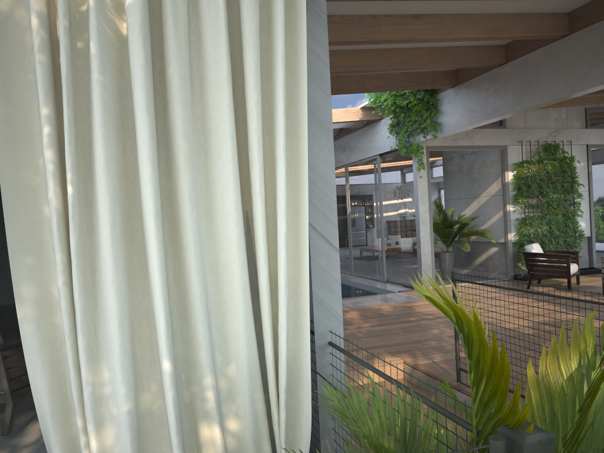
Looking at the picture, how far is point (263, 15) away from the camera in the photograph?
2.16 m

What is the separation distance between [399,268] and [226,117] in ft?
29.8

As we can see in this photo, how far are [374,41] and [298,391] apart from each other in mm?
4257

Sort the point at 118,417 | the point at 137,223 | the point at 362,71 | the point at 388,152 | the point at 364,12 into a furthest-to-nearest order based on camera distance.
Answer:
the point at 388,152 → the point at 362,71 → the point at 364,12 → the point at 137,223 → the point at 118,417

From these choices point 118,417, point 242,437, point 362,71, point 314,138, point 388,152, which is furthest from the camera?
point 388,152

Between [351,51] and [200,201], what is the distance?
5.07 m

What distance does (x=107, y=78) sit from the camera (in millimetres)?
1871

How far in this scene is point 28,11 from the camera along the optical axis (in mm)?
1894

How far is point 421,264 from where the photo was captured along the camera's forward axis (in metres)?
9.69

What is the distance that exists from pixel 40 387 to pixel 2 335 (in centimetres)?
664

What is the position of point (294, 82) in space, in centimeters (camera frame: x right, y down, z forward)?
(-3, -60, 219)

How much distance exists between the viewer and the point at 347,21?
5.33 m

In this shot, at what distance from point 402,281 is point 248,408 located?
8.84 m

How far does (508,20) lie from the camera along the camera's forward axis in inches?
233

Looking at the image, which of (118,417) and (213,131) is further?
(213,131)

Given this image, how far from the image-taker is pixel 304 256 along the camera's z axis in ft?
7.13

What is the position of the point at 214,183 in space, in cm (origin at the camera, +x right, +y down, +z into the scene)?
(-35, -17, 207)

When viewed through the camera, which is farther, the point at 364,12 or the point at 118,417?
the point at 364,12

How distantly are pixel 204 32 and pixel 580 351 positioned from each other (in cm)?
170

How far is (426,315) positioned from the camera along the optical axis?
7198mm

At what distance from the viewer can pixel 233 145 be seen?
203 cm

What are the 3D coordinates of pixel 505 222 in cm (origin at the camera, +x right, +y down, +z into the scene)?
(400, -9, 1029)

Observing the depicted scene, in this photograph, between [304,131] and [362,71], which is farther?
[362,71]
